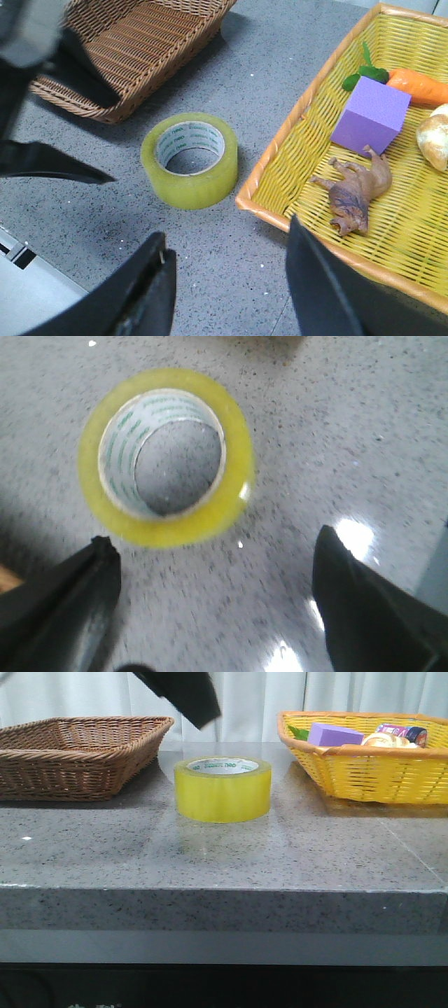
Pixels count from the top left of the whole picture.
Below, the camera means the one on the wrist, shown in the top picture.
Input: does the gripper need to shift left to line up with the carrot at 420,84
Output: No.
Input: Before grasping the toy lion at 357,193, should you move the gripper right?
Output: Yes.
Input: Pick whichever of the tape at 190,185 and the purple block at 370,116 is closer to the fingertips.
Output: The tape.
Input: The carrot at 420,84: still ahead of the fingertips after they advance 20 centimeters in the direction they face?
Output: Yes.
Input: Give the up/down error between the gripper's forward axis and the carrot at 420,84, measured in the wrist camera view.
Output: Up 0.7 centimeters.
